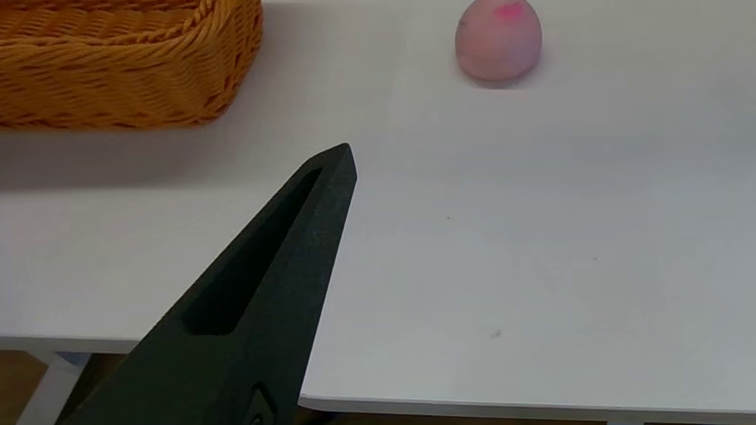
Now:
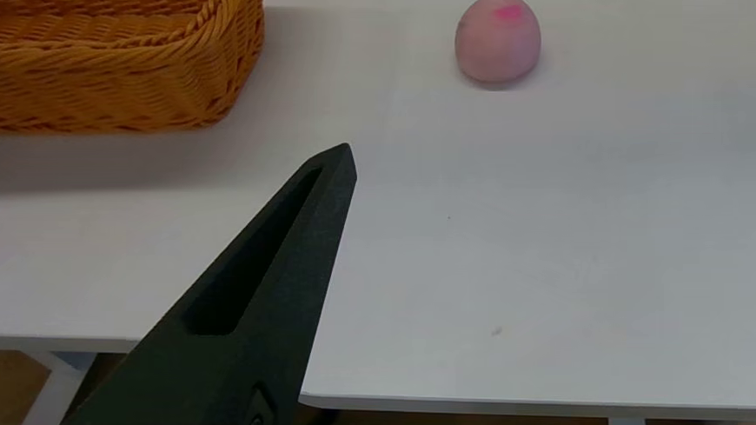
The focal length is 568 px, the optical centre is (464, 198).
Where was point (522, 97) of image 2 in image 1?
[523, 96]
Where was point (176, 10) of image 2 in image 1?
[174, 6]
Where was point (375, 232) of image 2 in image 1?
[374, 232]
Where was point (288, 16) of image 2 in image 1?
[288, 13]
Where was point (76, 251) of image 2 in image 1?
[73, 250]
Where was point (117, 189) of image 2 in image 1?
[114, 186]
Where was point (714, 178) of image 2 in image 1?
[716, 179]
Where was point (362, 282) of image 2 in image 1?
[361, 282]
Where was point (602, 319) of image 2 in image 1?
[602, 321]
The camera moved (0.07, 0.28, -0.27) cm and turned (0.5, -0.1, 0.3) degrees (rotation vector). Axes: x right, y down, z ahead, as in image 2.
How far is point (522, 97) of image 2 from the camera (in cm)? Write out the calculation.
Same point in image 1: (523, 96)
Lens distortion: small
With the camera's turn undone = (523, 96) rotated by (-0.5, 0.1, -0.3) degrees = (523, 101)
Disparity in y = 101 - 97 = 4 px, too small to triangulate
Depth ≈ 42.0 cm
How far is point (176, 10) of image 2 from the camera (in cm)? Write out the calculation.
Same point in image 1: (174, 6)
Lens distortion: too large to triangulate
Depth ≈ 48.1 cm
